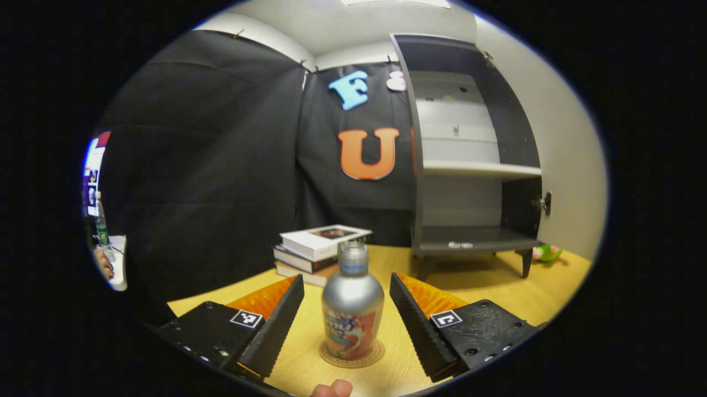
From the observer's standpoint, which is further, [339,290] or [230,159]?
[230,159]

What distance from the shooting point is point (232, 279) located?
0.69 meters

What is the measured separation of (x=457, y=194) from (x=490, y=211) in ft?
0.55

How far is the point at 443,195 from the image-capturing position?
22.19 inches

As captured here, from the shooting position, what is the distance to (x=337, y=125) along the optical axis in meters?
0.92

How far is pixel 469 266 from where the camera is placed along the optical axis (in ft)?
1.55

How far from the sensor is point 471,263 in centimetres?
49.3

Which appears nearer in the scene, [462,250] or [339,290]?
[339,290]

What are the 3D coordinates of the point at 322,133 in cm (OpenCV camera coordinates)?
(-16.1, -42.3, 91.6)

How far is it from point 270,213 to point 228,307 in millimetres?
840

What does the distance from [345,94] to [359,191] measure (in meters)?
0.71

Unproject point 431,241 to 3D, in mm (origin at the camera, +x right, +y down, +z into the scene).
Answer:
(197, 116, 392)

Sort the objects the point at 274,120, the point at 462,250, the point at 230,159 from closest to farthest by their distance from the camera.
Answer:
1. the point at 462,250
2. the point at 230,159
3. the point at 274,120

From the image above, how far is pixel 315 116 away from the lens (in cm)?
92.4

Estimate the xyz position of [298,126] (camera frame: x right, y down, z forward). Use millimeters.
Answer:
(-318, -503, 942)

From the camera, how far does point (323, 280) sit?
1.366 ft

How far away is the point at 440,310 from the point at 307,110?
3.785ft

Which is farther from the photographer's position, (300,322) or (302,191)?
(302,191)

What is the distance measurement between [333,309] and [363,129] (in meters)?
0.93

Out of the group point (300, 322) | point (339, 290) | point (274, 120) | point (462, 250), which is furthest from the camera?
point (274, 120)

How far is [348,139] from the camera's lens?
2.901ft

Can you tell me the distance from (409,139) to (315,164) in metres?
0.51

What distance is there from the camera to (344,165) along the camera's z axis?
0.89m
